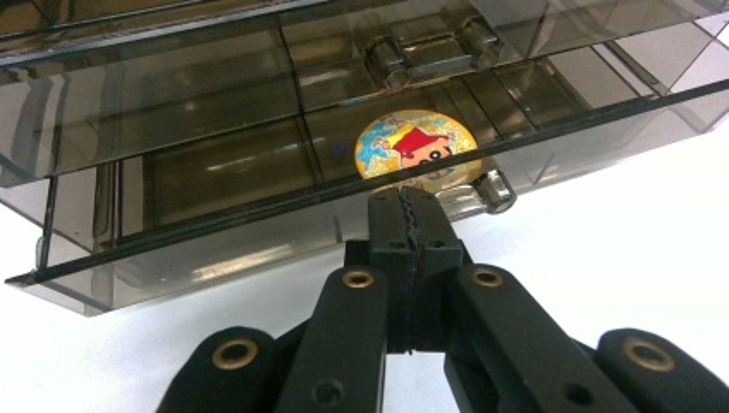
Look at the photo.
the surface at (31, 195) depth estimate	99 millimeters.
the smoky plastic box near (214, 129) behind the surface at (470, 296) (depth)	37 millimeters.
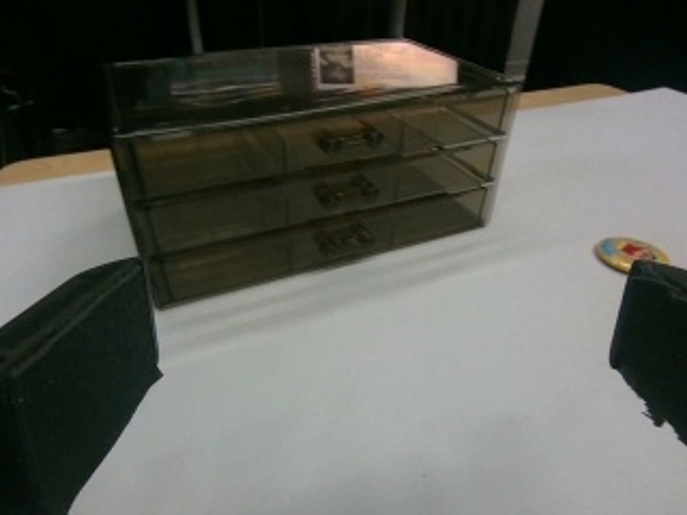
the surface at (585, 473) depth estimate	196 millimeters.
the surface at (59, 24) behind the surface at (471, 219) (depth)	1179 millimeters.
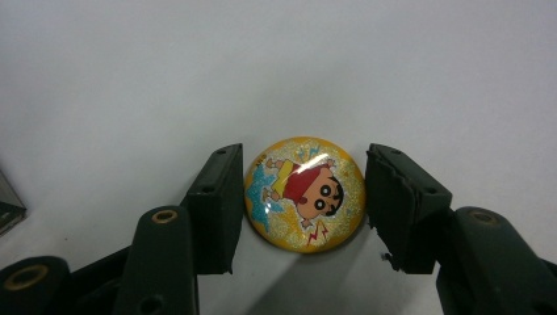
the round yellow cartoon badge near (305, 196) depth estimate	92 millimeters.
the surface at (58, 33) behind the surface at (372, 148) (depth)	44 millimeters.
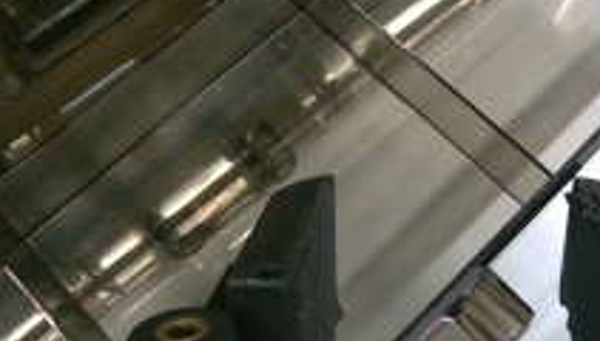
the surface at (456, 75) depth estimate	162 millimeters.
